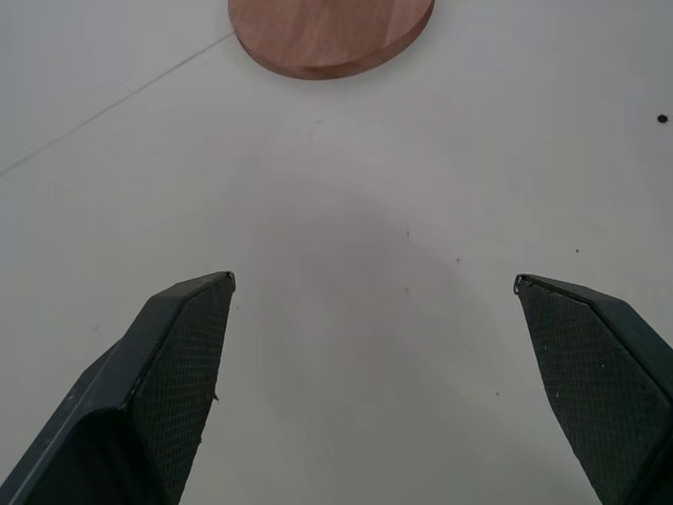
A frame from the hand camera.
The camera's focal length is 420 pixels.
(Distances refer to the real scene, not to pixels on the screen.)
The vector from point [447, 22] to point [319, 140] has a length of 10.9 cm.
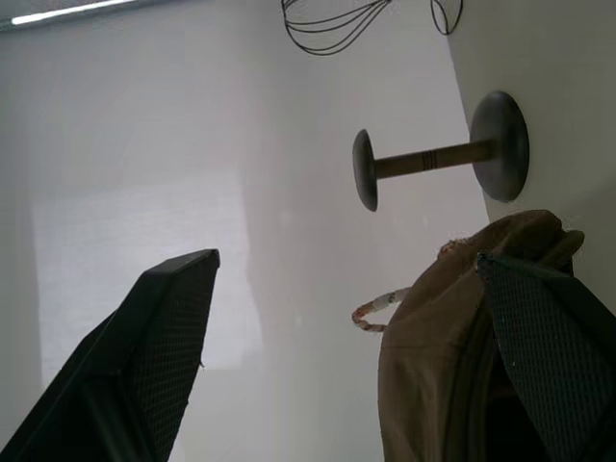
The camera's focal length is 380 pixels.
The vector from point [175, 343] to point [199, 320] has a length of 1.4 cm.
